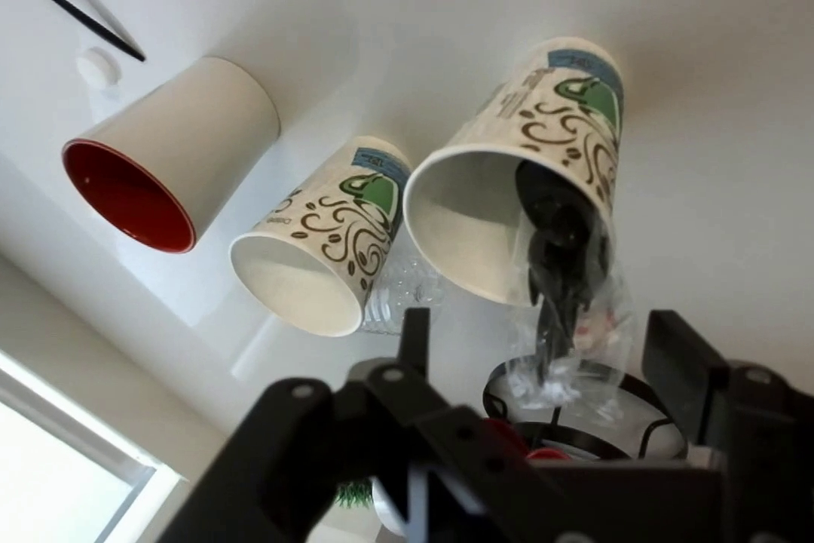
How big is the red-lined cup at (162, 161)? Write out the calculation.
Physical size: about 13.2 cm
Edge pixels: (105, 219), (250, 74)
Apparent size = sqrt((250 - 105)^2 + (219 - 74)^2) = 205 px
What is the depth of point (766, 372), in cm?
12.2
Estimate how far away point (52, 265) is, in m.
0.770
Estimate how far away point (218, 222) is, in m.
0.523
